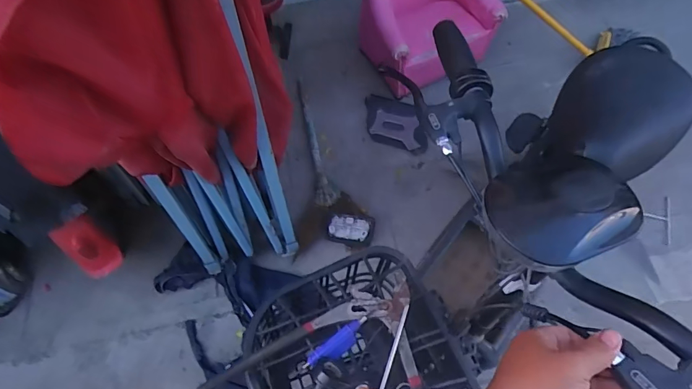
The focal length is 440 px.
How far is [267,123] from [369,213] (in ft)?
2.31

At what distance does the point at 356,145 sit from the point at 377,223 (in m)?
0.36

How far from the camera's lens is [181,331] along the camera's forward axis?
1.38 metres

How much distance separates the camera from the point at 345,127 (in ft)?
5.82

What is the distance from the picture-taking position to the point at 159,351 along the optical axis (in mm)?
1365

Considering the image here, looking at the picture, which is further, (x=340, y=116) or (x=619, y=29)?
(x=619, y=29)

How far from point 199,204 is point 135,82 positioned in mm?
602

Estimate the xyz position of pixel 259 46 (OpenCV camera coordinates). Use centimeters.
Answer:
(-15.2, -26.0, 77.7)

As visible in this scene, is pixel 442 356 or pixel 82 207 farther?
pixel 82 207

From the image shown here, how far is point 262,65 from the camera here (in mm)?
802

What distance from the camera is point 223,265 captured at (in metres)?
1.46

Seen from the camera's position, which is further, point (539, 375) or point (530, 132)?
point (530, 132)

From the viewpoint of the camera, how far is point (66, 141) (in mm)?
610

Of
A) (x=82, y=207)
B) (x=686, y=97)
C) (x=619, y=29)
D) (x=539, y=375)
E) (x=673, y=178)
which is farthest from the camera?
(x=619, y=29)

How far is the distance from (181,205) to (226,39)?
577 millimetres

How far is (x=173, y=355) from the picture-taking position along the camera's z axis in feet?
4.47

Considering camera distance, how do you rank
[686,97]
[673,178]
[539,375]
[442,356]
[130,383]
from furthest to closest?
[673,178]
[130,383]
[686,97]
[442,356]
[539,375]

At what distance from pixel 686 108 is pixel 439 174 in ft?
2.87

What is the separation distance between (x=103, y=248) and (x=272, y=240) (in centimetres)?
47.1

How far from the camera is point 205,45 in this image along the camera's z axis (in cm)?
66.3

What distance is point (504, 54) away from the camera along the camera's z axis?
200.5 cm

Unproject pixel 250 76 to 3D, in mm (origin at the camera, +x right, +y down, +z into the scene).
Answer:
(-172, -212, 795)

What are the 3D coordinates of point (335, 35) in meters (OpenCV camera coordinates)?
(-0.047, -0.726, 2.020)
